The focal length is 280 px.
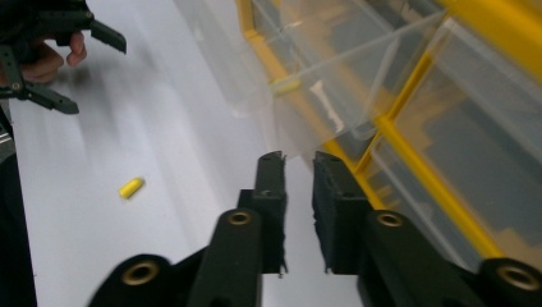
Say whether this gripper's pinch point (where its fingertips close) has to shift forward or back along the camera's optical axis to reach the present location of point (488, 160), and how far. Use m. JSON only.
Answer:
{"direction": "forward", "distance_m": 0.021}

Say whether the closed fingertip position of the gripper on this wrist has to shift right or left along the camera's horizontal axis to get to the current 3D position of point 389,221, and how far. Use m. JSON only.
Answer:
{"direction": "right", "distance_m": 0.021}

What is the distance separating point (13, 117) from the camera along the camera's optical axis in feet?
1.165

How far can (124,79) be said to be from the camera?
0.376m

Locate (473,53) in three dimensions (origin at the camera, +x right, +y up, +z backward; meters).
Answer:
(0.086, 0.043, -0.117)

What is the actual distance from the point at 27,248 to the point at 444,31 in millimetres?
458

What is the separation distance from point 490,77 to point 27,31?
0.388m

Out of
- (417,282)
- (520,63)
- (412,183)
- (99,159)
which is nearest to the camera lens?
(417,282)

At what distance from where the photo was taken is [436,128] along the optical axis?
156mm

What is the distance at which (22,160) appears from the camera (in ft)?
1.070

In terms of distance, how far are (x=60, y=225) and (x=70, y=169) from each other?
65mm

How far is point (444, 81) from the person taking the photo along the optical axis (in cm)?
13.8

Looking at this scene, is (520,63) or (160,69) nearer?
(520,63)

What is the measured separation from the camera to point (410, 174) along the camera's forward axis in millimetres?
187

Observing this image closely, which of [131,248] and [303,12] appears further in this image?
[131,248]

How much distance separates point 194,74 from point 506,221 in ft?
1.158

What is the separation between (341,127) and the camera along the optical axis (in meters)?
0.169

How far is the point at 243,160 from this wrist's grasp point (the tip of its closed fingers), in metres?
0.207

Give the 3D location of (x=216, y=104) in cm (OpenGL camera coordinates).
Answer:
(-6.7, 6.4, -35.2)

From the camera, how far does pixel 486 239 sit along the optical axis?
0.149 metres

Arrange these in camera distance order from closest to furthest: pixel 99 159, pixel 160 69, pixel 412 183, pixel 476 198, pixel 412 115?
pixel 476 198 → pixel 412 115 → pixel 412 183 → pixel 99 159 → pixel 160 69

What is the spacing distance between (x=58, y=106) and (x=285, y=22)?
23.4 centimetres

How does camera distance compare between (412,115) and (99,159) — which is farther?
(99,159)

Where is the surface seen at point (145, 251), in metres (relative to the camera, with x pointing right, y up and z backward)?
(-0.125, -0.097, -0.276)

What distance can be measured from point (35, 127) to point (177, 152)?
0.630 feet

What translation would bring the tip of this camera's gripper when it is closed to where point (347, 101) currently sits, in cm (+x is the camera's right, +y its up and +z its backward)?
(3.2, 3.6, -3.5)

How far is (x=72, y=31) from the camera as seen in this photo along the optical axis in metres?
0.310
